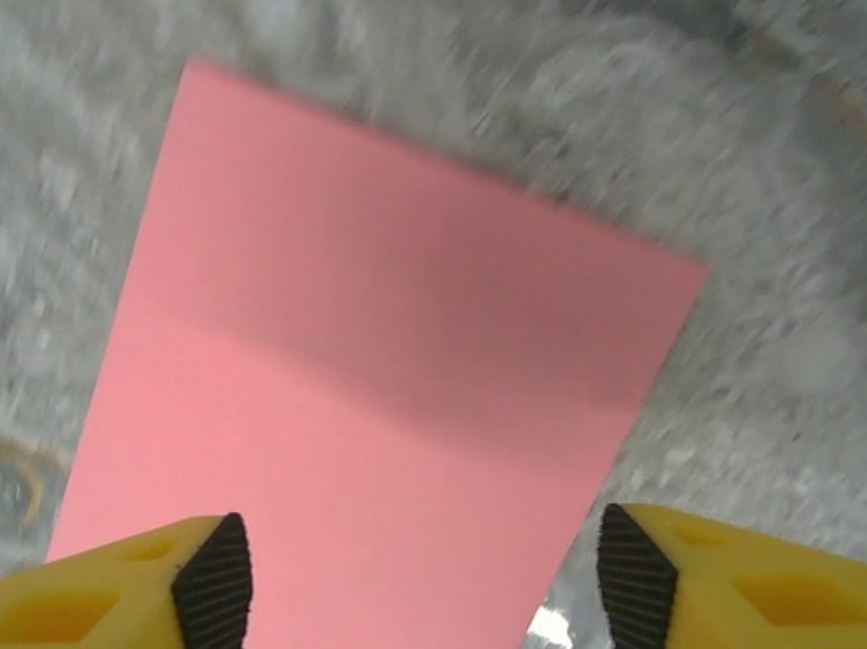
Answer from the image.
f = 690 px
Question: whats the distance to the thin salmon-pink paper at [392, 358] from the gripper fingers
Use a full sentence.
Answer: The gap between the jaw tips and the thin salmon-pink paper at [392, 358] is about 0.037 m.

